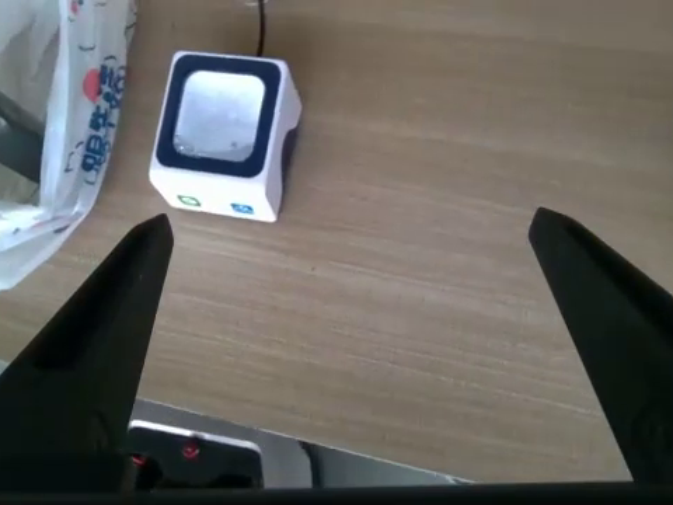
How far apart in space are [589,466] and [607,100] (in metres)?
0.275

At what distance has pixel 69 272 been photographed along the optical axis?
14.80 inches

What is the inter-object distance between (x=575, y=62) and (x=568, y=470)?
1.028 ft

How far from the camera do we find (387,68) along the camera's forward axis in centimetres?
38.8

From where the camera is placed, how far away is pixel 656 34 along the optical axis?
0.390 metres

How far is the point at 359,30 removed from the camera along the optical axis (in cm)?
40.0

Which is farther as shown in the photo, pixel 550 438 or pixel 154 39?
pixel 154 39

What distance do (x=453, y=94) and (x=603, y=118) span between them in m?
0.117

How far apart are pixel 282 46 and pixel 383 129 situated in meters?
0.121

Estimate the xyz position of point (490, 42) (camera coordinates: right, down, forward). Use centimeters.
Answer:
(13.0, -17.9, 39.3)

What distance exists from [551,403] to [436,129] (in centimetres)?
21.6

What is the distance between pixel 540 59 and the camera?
1.267 feet

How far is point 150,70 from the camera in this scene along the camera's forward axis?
1.344 feet

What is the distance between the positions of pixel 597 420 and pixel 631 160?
7.66 inches

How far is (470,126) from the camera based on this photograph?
0.369 metres

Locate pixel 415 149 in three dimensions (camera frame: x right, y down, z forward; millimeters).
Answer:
(62, -82, 364)

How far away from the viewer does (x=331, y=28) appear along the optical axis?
40.1 cm

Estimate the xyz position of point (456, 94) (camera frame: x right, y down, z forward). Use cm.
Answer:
(9.8, -13.0, 37.8)

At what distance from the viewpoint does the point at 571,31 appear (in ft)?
1.292
